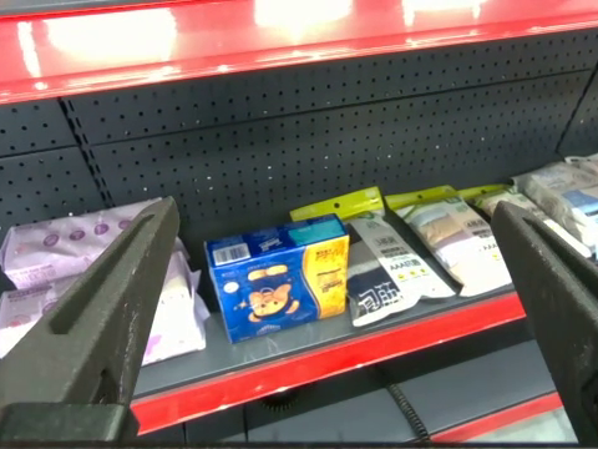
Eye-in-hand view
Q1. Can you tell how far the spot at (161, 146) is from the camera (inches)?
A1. Maybe 23.5 in.

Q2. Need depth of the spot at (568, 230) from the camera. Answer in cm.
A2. Around 63.8 cm.

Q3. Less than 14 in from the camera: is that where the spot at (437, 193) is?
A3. nope

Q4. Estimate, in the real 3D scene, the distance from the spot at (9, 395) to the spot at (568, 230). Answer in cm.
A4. ~74.8 cm

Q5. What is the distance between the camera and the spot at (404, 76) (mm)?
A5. I'd say 629 mm.

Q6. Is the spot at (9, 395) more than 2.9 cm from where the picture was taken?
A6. yep

